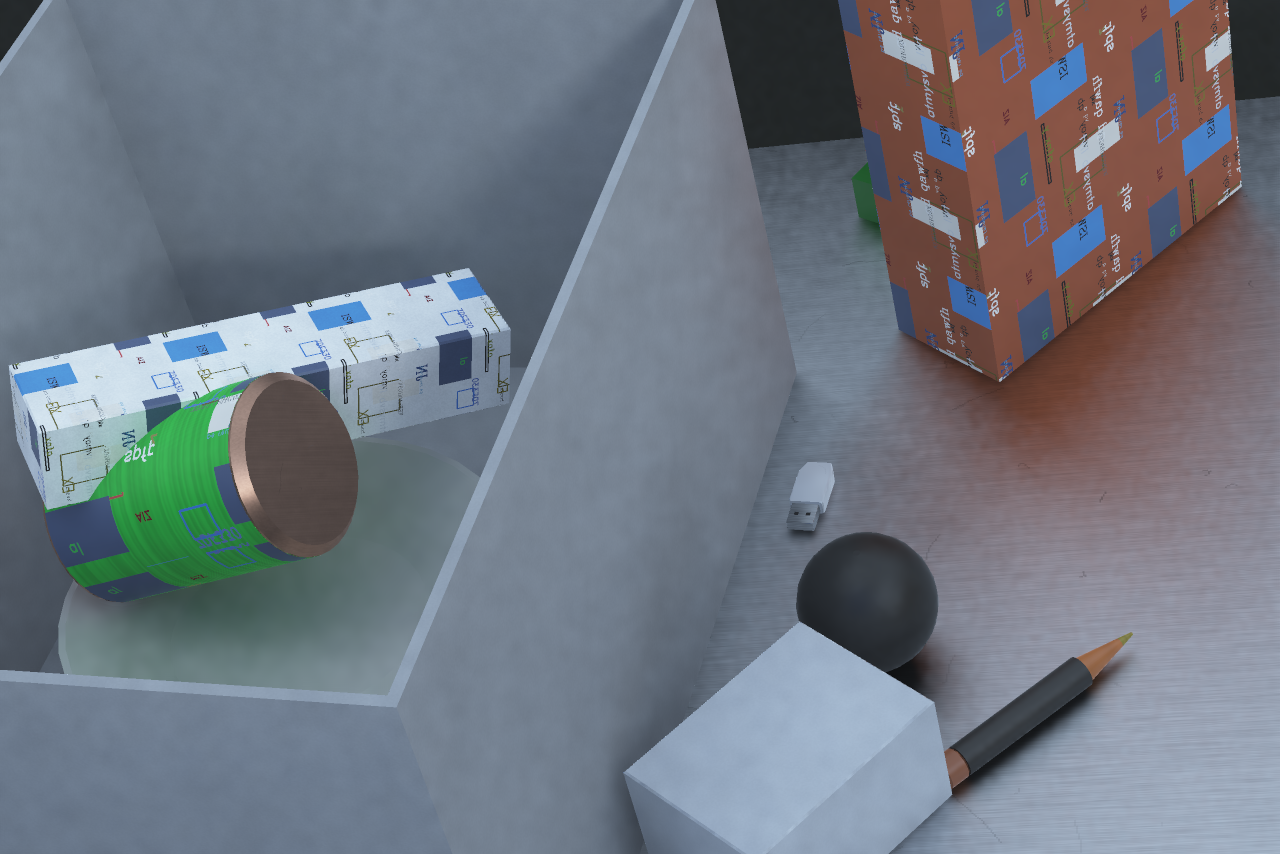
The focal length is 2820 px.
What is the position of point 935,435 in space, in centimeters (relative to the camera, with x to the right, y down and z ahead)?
(12.9, 0.4, 123.3)

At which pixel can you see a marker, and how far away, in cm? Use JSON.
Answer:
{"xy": [1027, 711], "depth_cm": 108.9}

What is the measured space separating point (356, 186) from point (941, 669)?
350mm

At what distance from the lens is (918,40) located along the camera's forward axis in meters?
1.144

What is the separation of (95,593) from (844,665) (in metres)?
0.307

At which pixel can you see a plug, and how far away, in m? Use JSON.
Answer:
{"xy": [810, 495], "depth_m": 1.210}

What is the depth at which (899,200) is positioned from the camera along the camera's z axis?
4.020 feet

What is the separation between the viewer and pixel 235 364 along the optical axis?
112.4 centimetres

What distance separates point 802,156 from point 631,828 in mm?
441

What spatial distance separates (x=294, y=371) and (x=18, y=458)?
0.527 ft

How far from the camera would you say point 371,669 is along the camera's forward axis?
1.122m

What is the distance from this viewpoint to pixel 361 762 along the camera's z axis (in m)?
0.890

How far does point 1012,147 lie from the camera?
1187 mm

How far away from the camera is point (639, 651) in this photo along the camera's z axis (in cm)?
108.4

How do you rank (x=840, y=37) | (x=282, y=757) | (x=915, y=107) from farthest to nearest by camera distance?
(x=840, y=37) > (x=915, y=107) > (x=282, y=757)

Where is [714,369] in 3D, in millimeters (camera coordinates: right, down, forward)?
(31, -24, 1164)

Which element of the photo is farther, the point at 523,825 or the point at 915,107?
the point at 915,107

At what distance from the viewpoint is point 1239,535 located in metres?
1.152

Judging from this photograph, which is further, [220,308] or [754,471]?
[220,308]
